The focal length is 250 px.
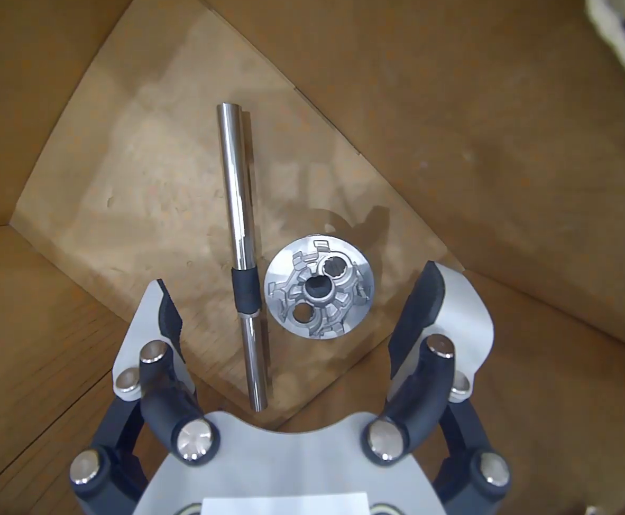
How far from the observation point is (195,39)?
0.497ft

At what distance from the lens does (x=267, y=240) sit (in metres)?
0.190

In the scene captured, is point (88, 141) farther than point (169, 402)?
Yes

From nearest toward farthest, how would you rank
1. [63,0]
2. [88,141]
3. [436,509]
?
[436,509] → [63,0] → [88,141]

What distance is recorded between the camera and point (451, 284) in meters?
0.088

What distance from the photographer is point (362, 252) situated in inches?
7.57

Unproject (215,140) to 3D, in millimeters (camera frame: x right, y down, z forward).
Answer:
(-67, -79, 171)

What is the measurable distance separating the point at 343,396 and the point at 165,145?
22.8 cm

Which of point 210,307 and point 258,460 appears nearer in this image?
point 258,460

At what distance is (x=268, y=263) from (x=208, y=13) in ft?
0.552

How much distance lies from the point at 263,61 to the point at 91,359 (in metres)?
0.232

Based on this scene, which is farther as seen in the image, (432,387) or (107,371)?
(107,371)

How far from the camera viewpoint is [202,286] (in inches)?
7.84

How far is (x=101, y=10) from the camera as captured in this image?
13.3cm

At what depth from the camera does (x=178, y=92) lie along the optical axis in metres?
0.161

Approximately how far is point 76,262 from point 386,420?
0.808ft

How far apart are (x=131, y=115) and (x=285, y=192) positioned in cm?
11.8

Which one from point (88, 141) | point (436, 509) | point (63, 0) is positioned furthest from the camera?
point (88, 141)

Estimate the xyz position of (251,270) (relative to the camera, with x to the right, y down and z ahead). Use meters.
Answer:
(-0.044, 0.011, 0.183)

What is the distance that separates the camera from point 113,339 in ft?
0.634

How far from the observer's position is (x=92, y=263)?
19.3cm

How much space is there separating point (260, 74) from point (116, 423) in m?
0.188

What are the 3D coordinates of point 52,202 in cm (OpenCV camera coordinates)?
(-19.9, -4.2, 18.0)
